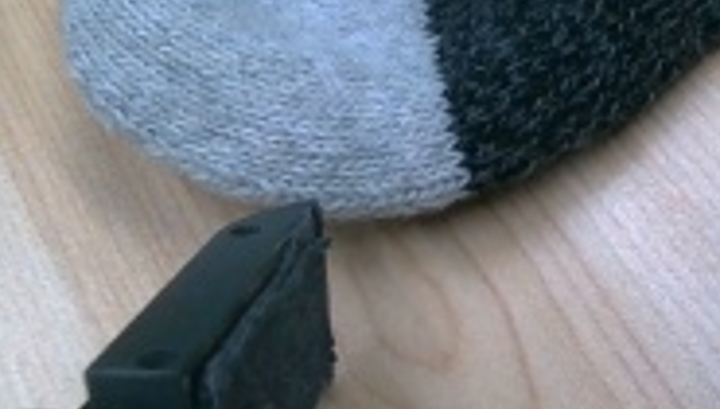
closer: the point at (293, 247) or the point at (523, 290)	the point at (293, 247)
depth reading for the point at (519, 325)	10.6 centimetres
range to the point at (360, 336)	10.9 centimetres
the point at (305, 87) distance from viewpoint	11.2 centimetres
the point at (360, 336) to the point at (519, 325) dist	2.0 centimetres
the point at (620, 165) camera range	11.4 centimetres
